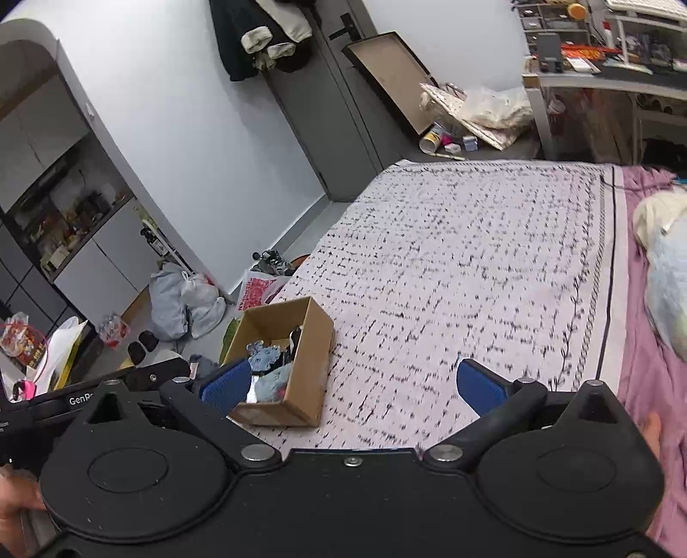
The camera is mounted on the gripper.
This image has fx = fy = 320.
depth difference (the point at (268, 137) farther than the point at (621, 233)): 1.22m
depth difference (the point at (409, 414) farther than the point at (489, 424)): 0.34m
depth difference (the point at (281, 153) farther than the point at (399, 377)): 1.28m
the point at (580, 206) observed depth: 0.51m
